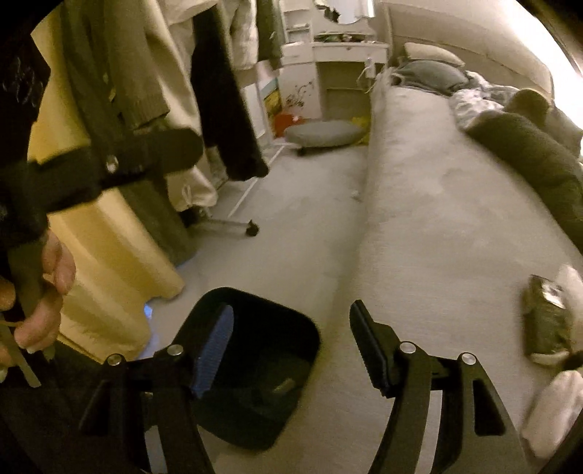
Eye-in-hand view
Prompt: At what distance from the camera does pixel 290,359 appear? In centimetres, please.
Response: 49.0 cm

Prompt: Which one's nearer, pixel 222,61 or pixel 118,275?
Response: pixel 222,61

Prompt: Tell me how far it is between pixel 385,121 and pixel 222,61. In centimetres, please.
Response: 43.1 cm

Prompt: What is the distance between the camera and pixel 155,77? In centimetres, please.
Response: 25.4 cm

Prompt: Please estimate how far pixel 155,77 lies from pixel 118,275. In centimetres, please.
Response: 52.8 cm

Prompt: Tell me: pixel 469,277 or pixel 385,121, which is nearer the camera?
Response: pixel 469,277

